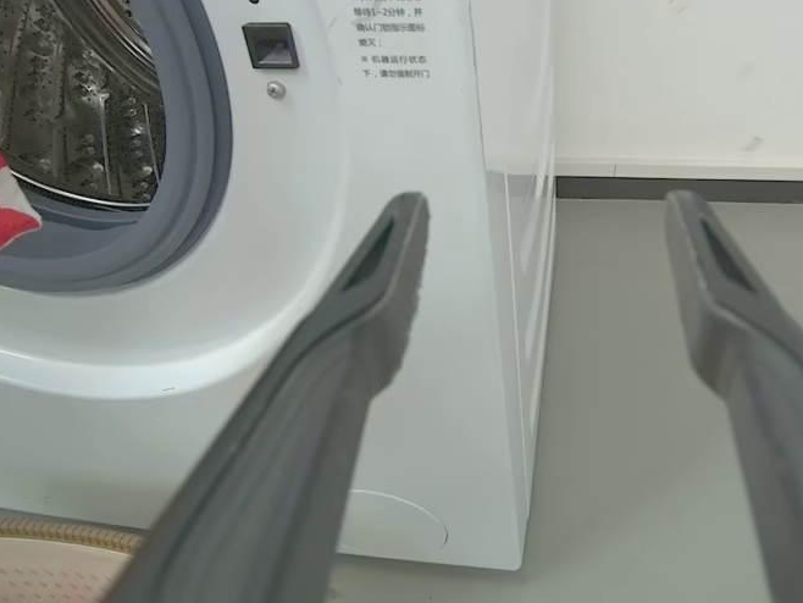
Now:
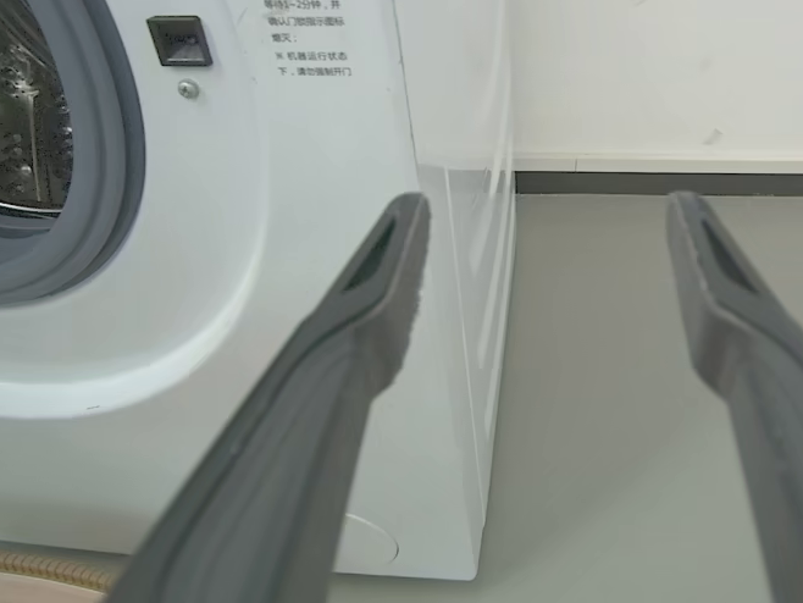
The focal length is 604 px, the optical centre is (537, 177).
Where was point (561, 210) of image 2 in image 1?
[601, 215]
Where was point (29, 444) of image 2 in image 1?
[106, 424]
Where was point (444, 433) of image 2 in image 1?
[497, 422]
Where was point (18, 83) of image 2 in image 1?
[90, 87]
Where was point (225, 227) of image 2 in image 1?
[301, 219]
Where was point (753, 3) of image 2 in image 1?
[794, 10]
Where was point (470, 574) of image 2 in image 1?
[516, 564]
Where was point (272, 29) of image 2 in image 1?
[360, 35]
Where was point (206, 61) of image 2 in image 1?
[294, 64]
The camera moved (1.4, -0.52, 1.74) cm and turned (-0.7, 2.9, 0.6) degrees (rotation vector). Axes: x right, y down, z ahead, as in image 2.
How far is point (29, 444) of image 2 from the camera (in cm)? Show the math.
Same point in image 1: (106, 424)
Lens distortion: too large to triangulate
Estimated depth ≈ 40.9 cm
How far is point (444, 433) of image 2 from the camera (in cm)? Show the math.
Same point in image 1: (497, 422)
Lens distortion: small
Corrected for the turn = (497, 422) rotated by (0.7, -2.9, -0.6) degrees = (469, 415)
Parallax in x = 469 − 444 = 25 px
Pixels from centre = 469 − 537 = -68 px
Depth = (focal length × move right − pixels from centre × move ahead) ÷ parallax = (604 × 1.4 − (-68) × 1.74) ÷ 25 = (845.6 − (-118.32)) ÷ 25 = 963.92 ÷ 25 = 38.6 cm
